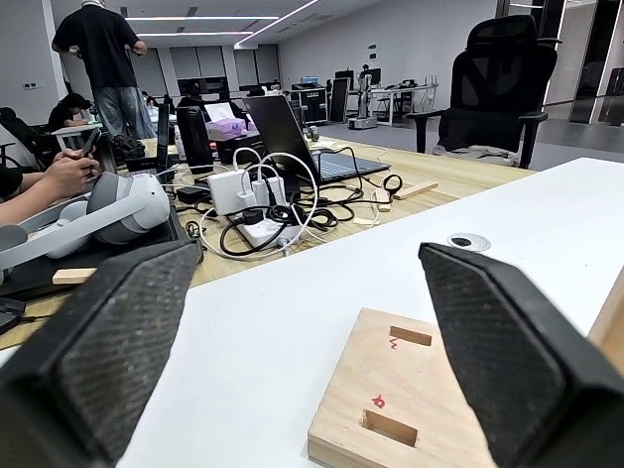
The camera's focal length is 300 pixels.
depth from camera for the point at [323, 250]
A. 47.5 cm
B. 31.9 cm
A
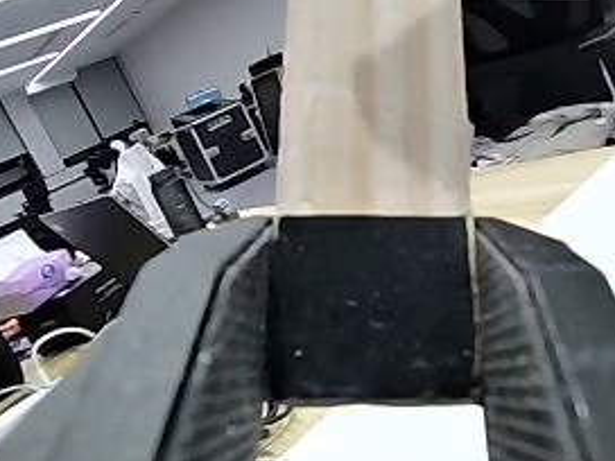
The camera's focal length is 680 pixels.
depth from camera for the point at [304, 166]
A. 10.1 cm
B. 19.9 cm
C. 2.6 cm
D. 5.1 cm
A
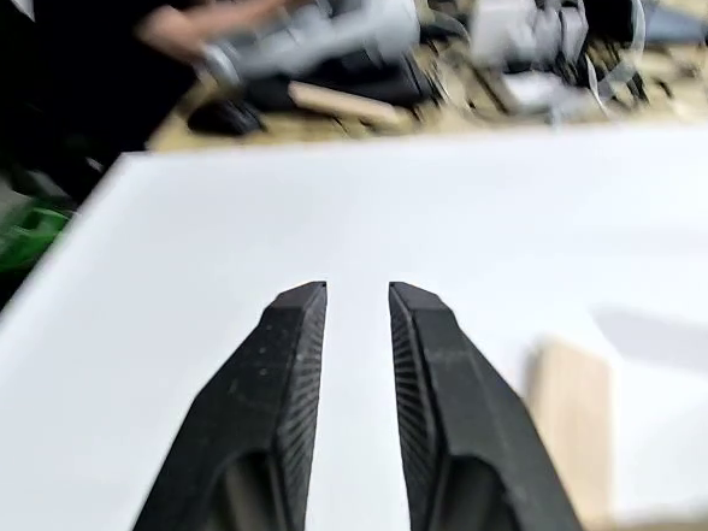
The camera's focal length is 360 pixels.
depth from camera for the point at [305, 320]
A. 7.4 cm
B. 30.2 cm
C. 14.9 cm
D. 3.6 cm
A
